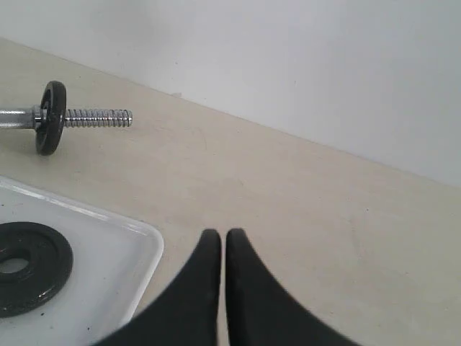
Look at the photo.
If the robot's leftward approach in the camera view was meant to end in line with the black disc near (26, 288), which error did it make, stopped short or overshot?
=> stopped short
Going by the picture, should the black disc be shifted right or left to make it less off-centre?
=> right
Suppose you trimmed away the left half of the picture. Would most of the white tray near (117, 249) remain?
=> no
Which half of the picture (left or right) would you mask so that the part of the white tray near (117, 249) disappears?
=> left
